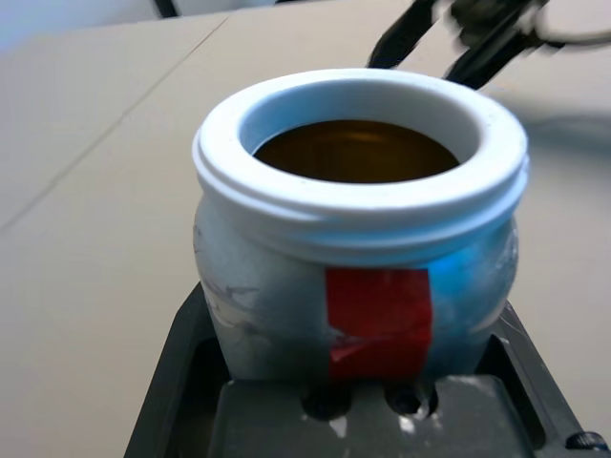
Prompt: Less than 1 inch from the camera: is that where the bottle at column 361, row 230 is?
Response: Nope

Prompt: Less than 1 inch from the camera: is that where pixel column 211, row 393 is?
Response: Nope

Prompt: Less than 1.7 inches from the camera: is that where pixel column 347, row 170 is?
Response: Nope

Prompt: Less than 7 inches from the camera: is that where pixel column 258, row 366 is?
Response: Yep

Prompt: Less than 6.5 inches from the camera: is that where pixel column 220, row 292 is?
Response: Yep

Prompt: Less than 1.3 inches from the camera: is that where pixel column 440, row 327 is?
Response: Nope

